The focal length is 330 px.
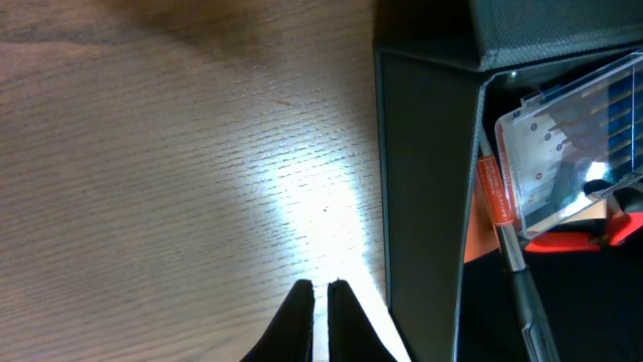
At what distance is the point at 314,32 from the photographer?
0.15 meters

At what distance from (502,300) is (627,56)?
14.8cm

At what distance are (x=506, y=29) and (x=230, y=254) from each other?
0.552 feet

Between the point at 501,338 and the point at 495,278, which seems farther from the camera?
the point at 495,278

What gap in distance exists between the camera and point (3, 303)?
0.571 feet

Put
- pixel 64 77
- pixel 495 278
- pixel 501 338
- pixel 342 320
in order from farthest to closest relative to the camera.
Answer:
pixel 495 278
pixel 501 338
pixel 64 77
pixel 342 320

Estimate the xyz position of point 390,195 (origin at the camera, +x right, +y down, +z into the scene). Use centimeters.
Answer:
(3.6, 0.8, 17.8)

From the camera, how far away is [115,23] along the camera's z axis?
13.0cm

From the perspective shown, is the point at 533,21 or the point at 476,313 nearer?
the point at 533,21

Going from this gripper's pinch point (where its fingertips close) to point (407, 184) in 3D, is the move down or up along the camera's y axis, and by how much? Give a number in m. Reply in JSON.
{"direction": "up", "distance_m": 0.032}

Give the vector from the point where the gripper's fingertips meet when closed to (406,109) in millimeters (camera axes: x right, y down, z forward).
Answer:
(34, -63, 37)

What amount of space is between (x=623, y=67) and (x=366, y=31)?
0.12m

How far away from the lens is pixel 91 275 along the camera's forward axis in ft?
0.58

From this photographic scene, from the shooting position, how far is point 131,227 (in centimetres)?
16.9

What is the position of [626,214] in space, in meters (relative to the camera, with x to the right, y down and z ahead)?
(0.180, 0.020, 0.192)

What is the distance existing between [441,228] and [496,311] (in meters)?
0.12

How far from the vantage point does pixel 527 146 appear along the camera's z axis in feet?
0.53

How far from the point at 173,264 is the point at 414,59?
164mm

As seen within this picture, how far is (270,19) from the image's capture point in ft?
0.46

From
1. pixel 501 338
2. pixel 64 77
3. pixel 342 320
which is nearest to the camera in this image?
pixel 342 320

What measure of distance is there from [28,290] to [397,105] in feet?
0.70

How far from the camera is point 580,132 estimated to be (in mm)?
164

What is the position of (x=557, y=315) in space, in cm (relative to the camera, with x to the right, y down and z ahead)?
(14.3, 8.2, 19.8)

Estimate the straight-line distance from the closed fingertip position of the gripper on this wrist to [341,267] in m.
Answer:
0.12

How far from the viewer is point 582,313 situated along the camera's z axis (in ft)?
0.65

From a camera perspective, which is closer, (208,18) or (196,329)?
(208,18)

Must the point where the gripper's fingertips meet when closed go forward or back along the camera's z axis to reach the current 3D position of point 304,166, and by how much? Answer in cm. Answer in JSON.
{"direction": "forward", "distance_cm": 7.9}
